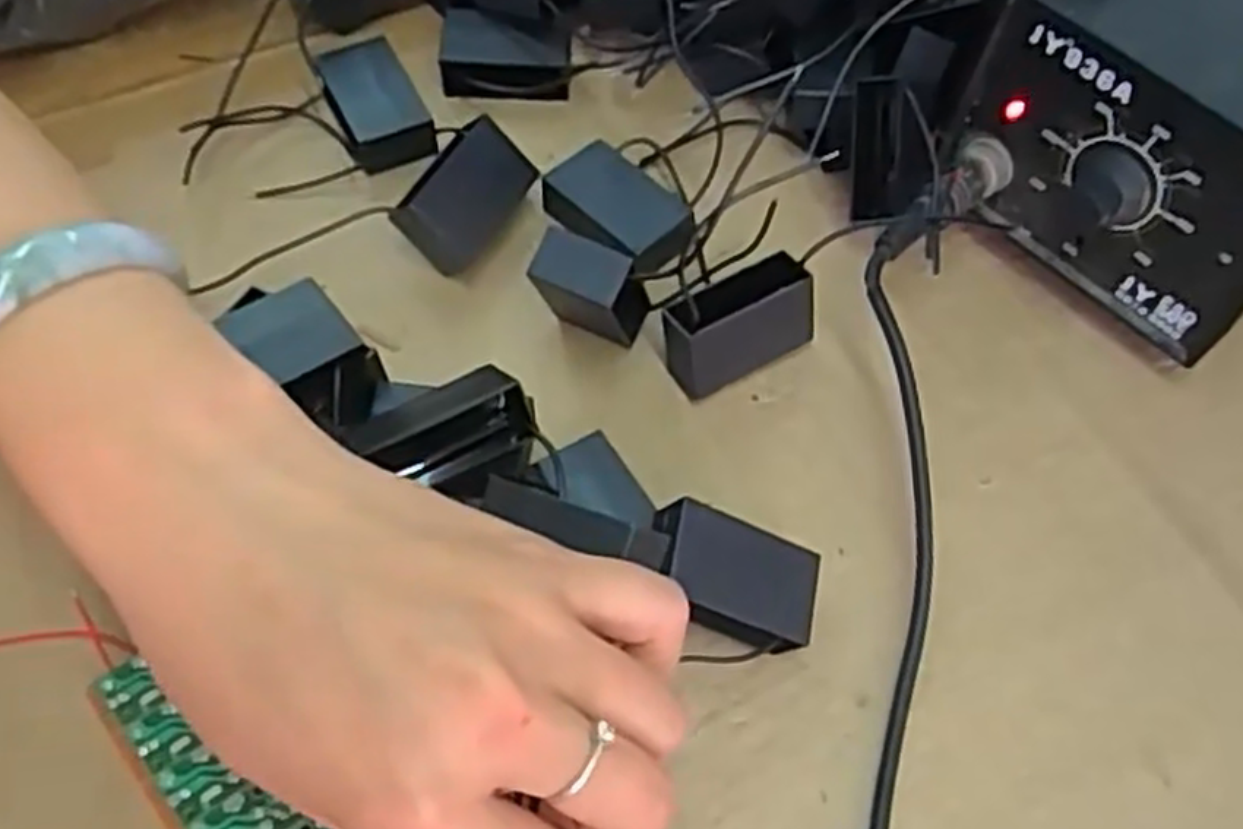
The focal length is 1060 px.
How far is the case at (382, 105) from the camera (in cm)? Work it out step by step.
Endpoints: (346, 44), (404, 165)
True size ~ 4.9 cm
Size in pixels = sqrt((404 - 346)**2 + (165 - 44)**2) = 134 px
Depth = focal length * true size / size in pixels = 1060 * 4.9 / 134 = 38.8 cm
